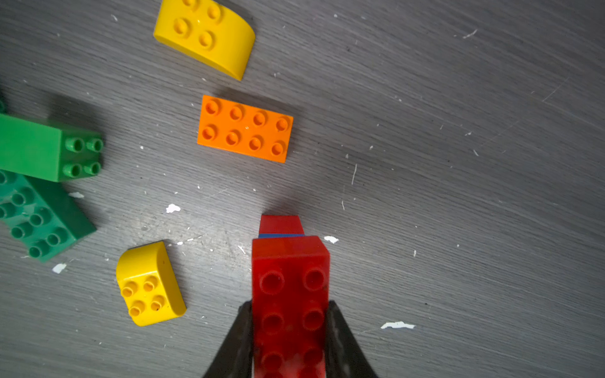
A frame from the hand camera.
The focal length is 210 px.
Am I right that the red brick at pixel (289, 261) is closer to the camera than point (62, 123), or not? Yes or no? Yes.
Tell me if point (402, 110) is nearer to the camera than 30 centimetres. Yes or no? Yes.
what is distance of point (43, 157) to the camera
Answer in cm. Maybe 12.8 centimetres.
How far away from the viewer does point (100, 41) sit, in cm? Maybe 14.8 centimetres.
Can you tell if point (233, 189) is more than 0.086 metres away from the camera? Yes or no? Yes.
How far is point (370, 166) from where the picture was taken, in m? The depth is 0.173 metres.
